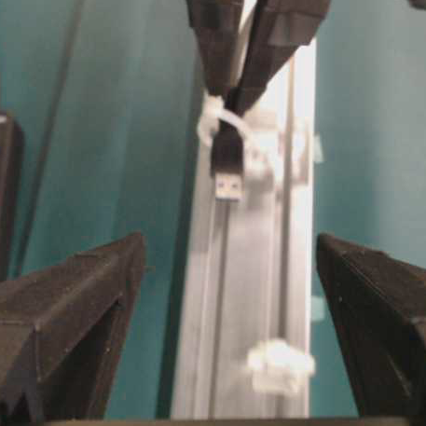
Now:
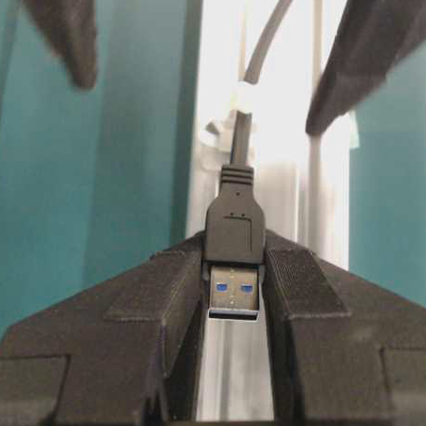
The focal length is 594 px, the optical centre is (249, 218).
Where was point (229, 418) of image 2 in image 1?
[220, 340]
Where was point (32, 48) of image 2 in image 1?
[78, 84]
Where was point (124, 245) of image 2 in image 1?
[143, 227]
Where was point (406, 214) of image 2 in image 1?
[357, 210]
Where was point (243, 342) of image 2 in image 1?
[232, 288]
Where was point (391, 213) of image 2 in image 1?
[345, 209]
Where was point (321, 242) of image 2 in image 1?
[291, 221]
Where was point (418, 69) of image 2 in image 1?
[367, 108]
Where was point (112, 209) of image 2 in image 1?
[134, 200]
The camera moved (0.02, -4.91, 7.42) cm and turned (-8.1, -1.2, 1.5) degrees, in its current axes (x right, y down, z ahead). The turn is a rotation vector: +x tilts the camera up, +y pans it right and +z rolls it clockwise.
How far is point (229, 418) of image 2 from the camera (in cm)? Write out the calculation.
Match in image 1: (220, 340)
Lens distortion: small
Corrected for the turn = (220, 340) rotated by (8.1, 1.2, -1.5) degrees = (235, 255)
Shift in y = 255 - 418 = -163 px
Pixels from centre = 255 - 218 = 37 px
Depth = (focal length * move down - pixels from centre * move ahead) / shift = (594 * (-4.91) - 37 * 7.42) / (-163) = (-2916.54 - 274.54) / (-163) = -3191.08 / (-163) = 19.6 cm
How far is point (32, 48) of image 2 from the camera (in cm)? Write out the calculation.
Match in image 1: (78, 84)
Lens distortion: small
Corrected for the turn = (78, 84) rotated by (8.1, 1.2, -1.5) degrees = (80, -2)
Shift in y = -2 - 48 = -50 px
Pixels from centre = -2 - 218 = -220 px
Depth = (focal length * move down - pixels from centre * move ahead) / shift = (594 * (-4.91) - (-220) * 7.42) / (-50) = (-2916.54 - (-1632.4)) / (-50) = -1284.14 / (-50) = 25.7 cm
